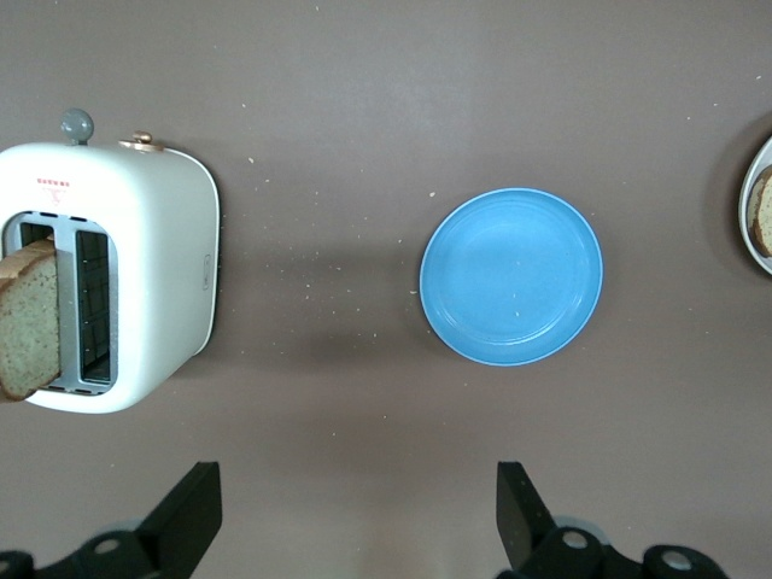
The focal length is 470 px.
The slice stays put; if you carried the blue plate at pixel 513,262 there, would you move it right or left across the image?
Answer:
Left
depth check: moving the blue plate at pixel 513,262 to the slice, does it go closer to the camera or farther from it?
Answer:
Closer
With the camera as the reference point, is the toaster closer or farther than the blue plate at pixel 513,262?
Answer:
Closer
